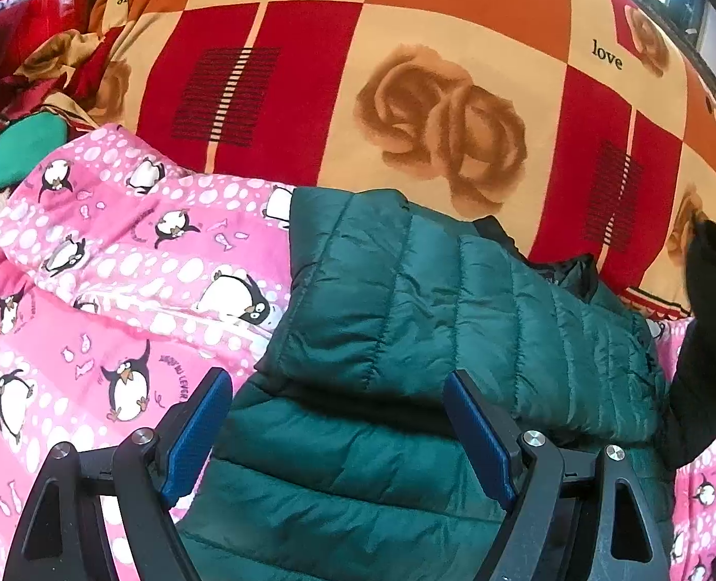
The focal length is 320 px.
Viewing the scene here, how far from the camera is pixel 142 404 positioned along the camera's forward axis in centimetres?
14.9

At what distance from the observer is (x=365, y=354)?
0.544ft

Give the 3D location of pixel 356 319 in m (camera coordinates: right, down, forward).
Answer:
(-0.001, 0.016, 0.177)

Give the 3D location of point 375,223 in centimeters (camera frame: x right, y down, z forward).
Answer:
(1.3, -4.9, 23.0)

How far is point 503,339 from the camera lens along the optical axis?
193mm

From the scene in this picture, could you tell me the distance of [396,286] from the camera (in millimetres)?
202

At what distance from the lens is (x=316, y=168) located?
1.087 feet

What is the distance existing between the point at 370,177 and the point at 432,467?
284 millimetres

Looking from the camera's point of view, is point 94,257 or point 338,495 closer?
point 338,495

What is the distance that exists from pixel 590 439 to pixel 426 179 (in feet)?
0.987

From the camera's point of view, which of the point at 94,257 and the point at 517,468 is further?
the point at 94,257

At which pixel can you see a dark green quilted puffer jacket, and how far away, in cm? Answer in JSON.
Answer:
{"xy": [444, 318], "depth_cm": 19.4}

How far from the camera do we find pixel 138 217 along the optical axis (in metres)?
0.255

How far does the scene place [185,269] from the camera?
21.9 cm

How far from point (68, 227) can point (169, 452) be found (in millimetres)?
307

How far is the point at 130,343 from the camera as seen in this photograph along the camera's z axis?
0.179 m

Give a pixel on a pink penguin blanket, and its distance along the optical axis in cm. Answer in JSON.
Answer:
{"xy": [85, 292], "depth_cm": 19.1}

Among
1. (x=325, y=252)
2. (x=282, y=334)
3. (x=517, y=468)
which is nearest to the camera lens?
(x=517, y=468)
